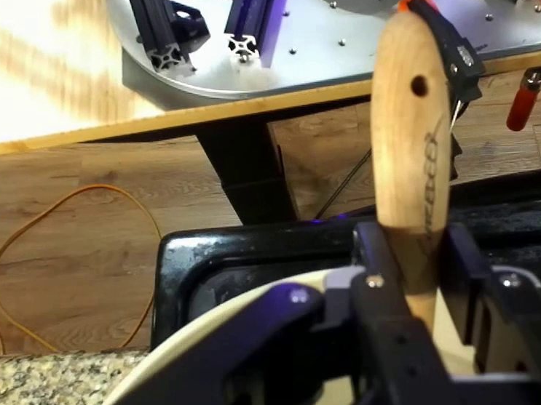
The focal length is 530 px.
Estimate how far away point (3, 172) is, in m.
1.484
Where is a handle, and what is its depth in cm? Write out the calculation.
Pixel: (411, 114)
Edges: (373, 171), (448, 171)
Size in pixels = 448 − 373 = 75 px
Physical size ≈ 2.2 cm
Distance from the camera = focal length × physical size ÷ size in pixels = 530 × 2.2 ÷ 75 = 15.5 cm
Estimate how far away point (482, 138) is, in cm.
139.7
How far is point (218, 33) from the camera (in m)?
0.436
